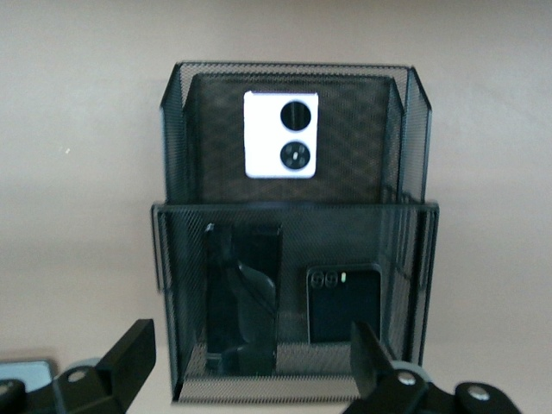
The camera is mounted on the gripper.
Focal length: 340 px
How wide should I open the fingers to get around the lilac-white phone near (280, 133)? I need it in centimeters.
7.5 centimeters
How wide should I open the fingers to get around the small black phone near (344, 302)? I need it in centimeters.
7.0 centimeters
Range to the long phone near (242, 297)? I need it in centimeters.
33.1 centimeters
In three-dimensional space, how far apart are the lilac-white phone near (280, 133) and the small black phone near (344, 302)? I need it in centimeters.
18.0 centimeters
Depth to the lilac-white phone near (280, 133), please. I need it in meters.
0.342 meters
